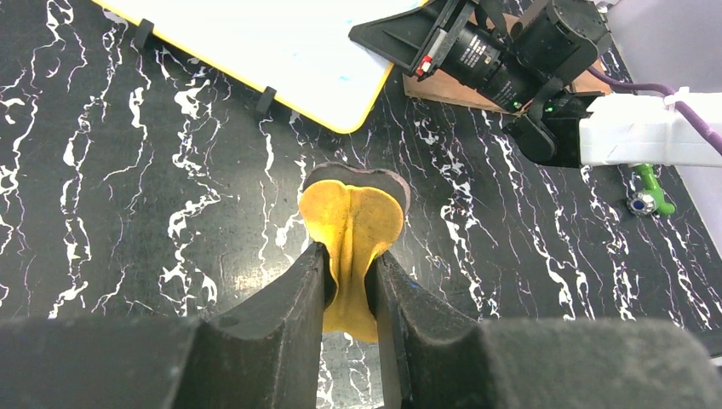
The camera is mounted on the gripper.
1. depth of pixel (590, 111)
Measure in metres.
0.356 m
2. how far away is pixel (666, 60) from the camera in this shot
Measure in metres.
0.754 m
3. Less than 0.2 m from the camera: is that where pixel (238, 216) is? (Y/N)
N
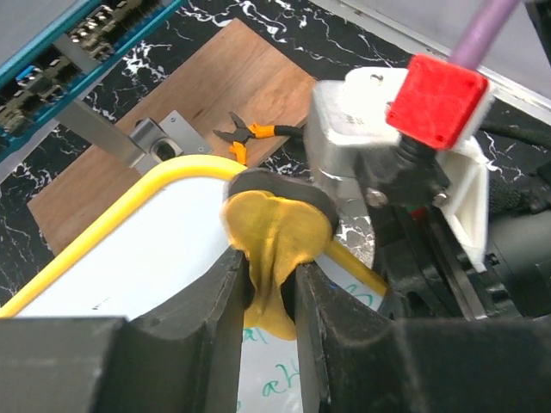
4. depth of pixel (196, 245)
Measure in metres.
0.152 m
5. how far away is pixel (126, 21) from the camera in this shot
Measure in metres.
0.230 m
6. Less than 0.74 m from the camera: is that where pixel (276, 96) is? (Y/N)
Y
